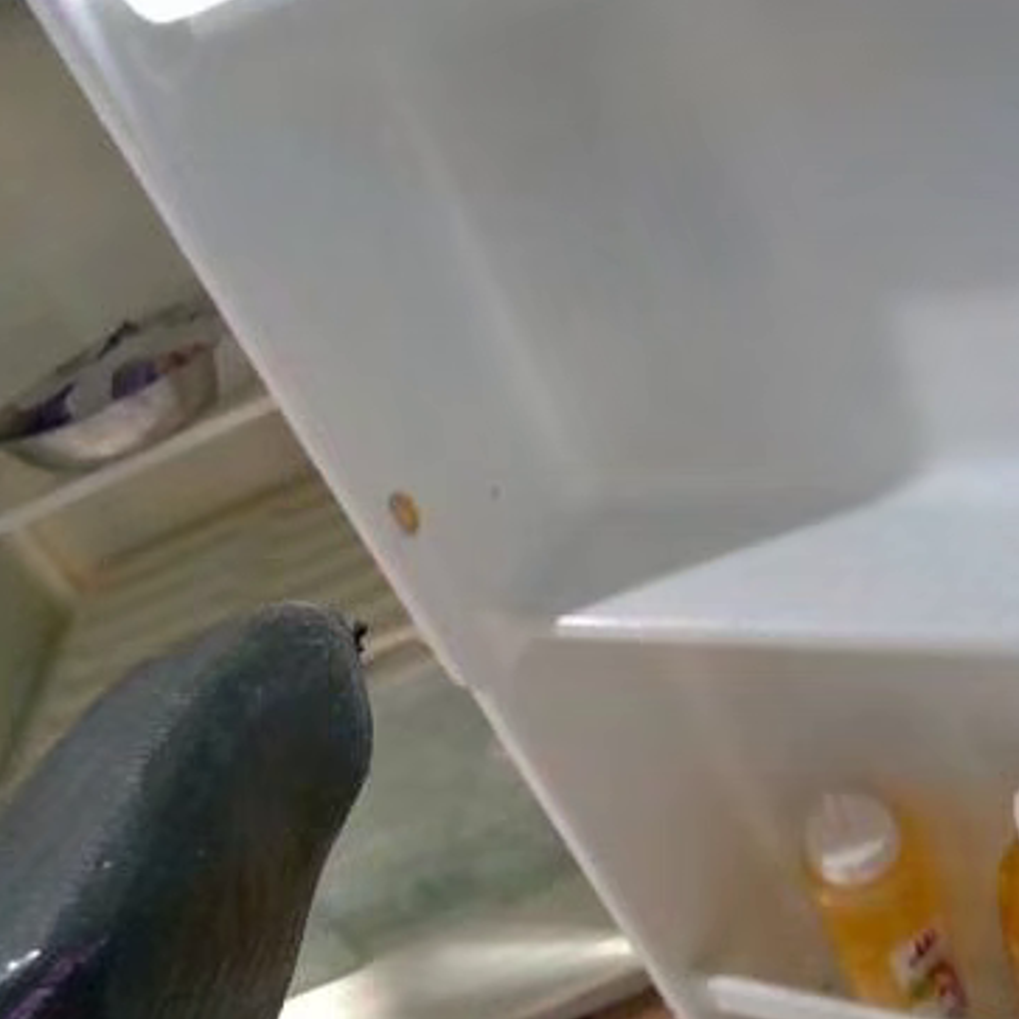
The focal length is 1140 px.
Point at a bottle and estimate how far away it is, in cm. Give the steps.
Position in the image: (877, 891)
Edge pixels: (829, 930), (937, 889)
Span in pixels = √((937 − 829)² + (930 − 889)²) = 116 px
Actual span ≈ 5.1 cm
Distance from the camera = focal length × actual span ÷ span in pixels = 1140 × 5.1 ÷ 116 = 50.1 cm
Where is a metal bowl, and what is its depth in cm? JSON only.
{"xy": [133, 391], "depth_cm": 55.7}
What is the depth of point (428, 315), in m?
0.364
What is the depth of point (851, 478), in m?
0.375
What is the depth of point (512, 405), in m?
0.395
